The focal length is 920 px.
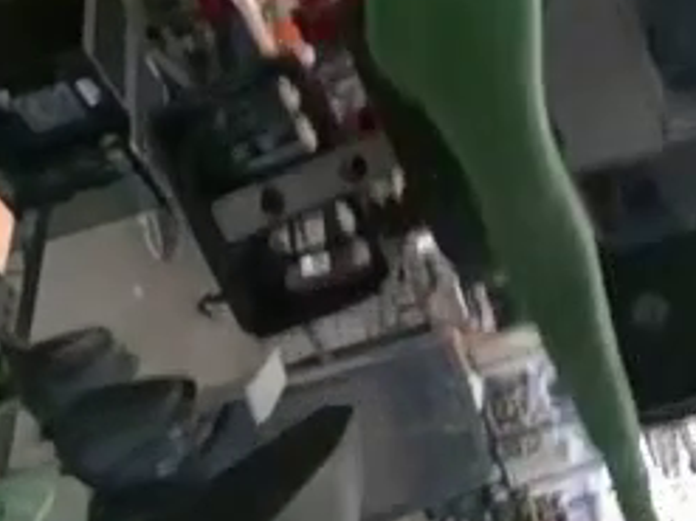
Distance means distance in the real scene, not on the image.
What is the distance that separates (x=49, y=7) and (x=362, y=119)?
233.5cm

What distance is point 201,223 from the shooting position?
20.1 centimetres

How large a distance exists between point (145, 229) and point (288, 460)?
12.127ft

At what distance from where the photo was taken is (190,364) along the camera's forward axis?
12.369 feet

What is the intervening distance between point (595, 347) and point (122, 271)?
133.63 inches

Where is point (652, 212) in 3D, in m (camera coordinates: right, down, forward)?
(0.059, -0.009, 0.169)

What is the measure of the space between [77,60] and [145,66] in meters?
0.423

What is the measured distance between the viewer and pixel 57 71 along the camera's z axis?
2229 mm

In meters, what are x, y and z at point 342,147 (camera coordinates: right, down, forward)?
(-0.001, -0.024, 0.199)

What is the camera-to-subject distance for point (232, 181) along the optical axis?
0.659 feet

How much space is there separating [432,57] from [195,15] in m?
4.393

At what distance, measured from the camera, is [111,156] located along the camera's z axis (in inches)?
92.68

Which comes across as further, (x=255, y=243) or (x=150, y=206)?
(x=150, y=206)

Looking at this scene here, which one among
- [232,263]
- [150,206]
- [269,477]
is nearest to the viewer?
[269,477]

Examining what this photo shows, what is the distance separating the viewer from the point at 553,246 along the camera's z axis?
0.090m

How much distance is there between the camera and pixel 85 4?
7.616 feet

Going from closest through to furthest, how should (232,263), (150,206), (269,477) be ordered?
1. (269,477)
2. (232,263)
3. (150,206)

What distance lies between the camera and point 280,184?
0.657 ft

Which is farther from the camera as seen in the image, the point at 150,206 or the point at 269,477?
the point at 150,206

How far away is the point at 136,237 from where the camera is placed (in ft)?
11.768

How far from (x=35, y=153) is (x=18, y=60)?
0.796ft

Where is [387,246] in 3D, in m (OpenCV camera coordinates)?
(0.009, -0.003, 0.206)
